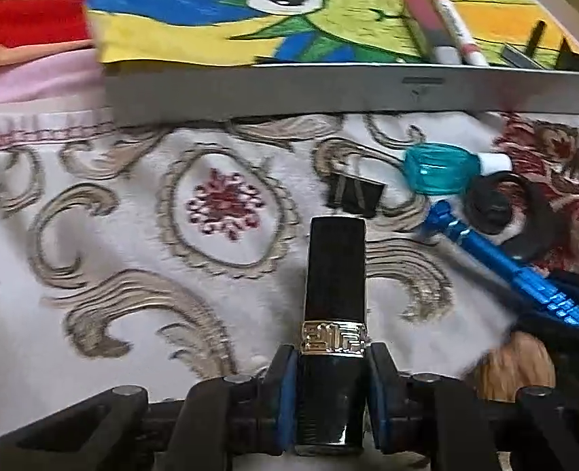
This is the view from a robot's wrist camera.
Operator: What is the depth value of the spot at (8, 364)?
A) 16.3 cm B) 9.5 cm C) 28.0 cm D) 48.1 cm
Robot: A
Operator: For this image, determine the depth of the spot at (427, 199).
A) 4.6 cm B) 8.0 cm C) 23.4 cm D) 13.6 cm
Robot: C
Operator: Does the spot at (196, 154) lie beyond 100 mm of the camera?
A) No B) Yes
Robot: B
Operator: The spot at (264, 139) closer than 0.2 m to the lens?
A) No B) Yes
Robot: A
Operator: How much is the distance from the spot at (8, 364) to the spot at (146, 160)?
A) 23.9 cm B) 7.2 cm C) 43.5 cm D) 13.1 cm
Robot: D
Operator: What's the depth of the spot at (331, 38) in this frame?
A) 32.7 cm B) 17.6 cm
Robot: A
